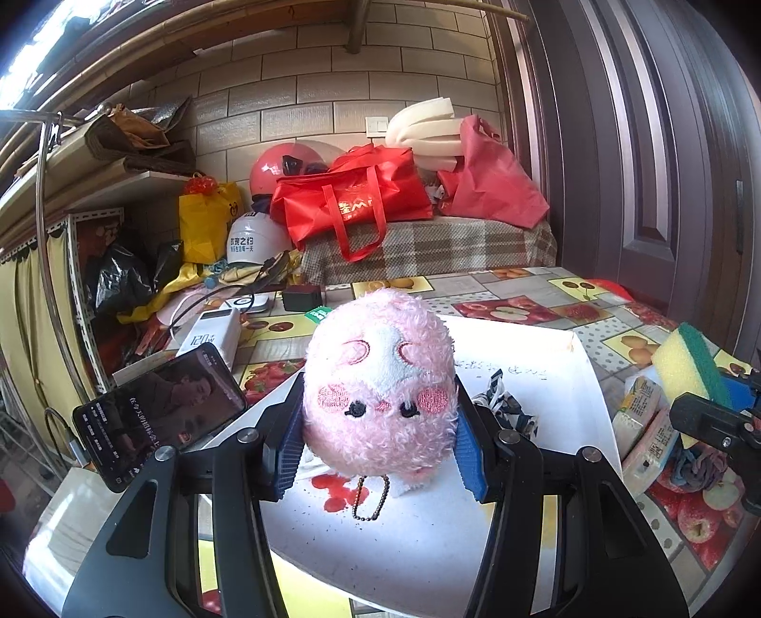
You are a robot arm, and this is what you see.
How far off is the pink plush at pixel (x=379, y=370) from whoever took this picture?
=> 0.090 metres, roughly.
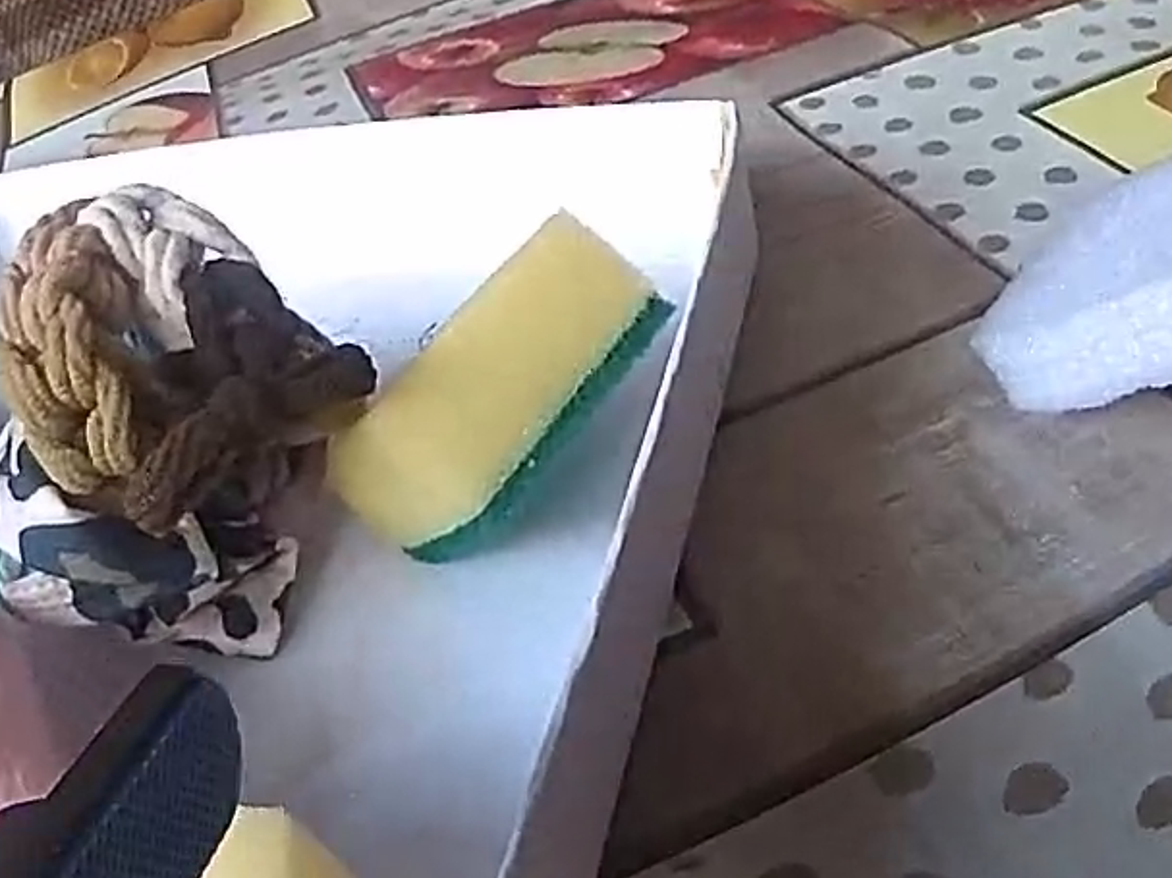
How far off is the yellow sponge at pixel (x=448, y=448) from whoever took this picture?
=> 0.189 metres, roughly.
